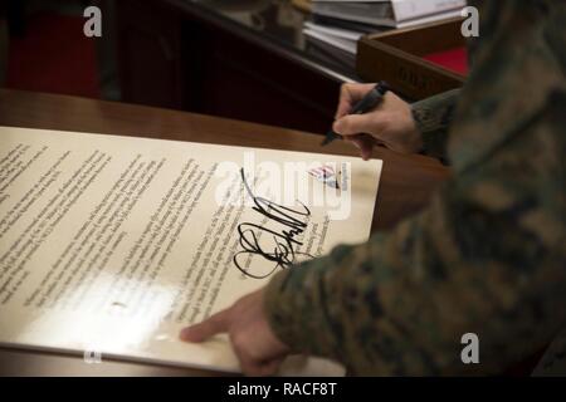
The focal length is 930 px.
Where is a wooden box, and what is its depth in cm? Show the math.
Pixel: (410, 58)
Edge pixels: (356, 63), (463, 50)
Size in pixels = √((463 - 356)² + (63 - 50)²) = 108 px
Physical size ≈ 24.0 cm
Distance from the camera = focal length · physical size / size in pixels = 930 · 24.0 / 108 = 206.7 cm
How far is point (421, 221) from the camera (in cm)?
116.2
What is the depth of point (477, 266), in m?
1.122
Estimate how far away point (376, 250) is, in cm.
119.2
